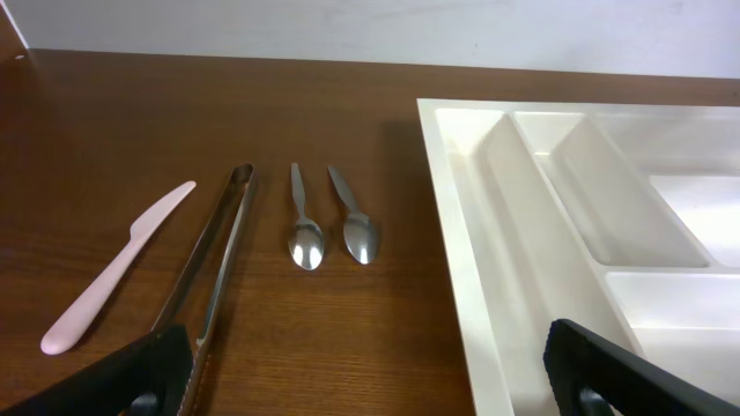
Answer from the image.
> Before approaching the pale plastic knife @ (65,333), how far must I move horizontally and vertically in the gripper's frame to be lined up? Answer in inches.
left: 7.7 and down: 4.1
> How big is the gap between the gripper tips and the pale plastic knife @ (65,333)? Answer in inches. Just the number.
9.7
